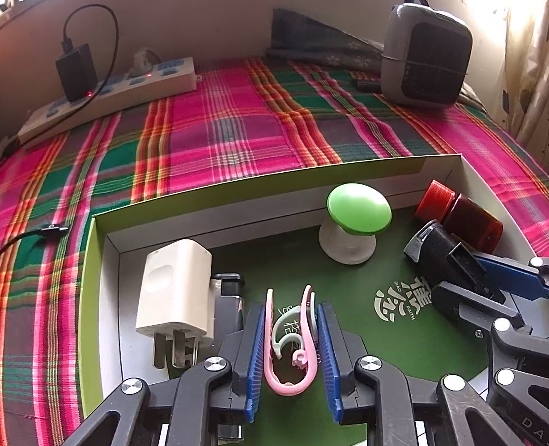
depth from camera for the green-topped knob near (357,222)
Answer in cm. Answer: 12.8 cm.
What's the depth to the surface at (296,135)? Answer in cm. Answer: 23.2 cm.
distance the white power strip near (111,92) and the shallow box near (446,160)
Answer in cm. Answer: 35.2 cm.
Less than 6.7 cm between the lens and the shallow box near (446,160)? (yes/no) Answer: No.
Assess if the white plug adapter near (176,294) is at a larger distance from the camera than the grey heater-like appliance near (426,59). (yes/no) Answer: No.
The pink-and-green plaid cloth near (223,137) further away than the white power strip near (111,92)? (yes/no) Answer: No.
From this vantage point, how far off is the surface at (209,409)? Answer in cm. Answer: 6.0 cm.
